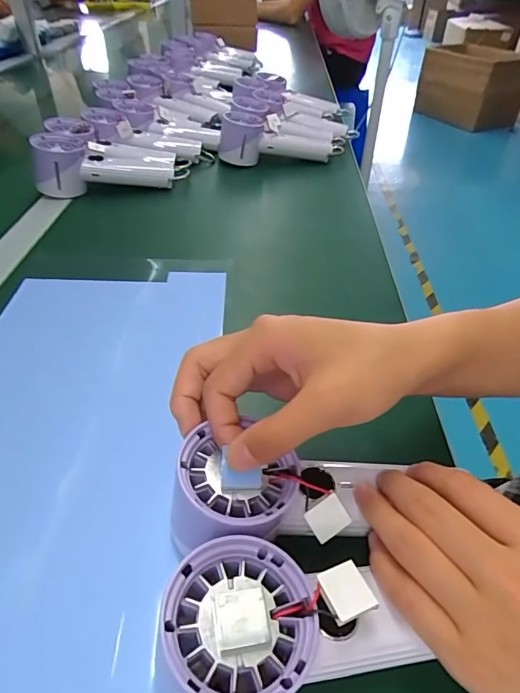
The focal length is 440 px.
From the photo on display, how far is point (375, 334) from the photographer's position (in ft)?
0.752

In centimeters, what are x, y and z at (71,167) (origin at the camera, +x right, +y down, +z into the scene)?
(-23.5, -22.4, 55.3)

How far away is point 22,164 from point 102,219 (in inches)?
42.78

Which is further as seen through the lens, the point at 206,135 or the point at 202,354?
the point at 206,135

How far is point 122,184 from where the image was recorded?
590 millimetres

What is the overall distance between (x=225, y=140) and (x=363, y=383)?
0.556m

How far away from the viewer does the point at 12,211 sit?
1.494 m

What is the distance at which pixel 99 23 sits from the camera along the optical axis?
6.856 ft

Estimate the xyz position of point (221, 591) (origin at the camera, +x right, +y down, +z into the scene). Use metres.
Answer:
(-0.016, 0.104, 0.188)

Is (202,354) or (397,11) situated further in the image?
(397,11)

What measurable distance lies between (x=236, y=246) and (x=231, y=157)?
0.231 metres

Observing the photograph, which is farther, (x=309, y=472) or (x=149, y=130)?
(x=149, y=130)

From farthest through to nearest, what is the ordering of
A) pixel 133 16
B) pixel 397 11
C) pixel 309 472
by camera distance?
pixel 133 16
pixel 397 11
pixel 309 472

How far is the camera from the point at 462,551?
191 mm

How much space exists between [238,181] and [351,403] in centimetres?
53.4

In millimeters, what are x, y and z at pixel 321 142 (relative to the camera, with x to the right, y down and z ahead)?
(100, -329, 716)

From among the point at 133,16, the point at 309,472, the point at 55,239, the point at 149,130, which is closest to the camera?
the point at 309,472

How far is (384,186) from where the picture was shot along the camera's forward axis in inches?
94.66

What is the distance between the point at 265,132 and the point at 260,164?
4.5cm

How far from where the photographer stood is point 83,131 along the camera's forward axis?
59.4 cm

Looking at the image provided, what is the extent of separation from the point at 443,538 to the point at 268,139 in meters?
0.621

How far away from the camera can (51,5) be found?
2.092 m

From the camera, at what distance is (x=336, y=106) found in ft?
2.860
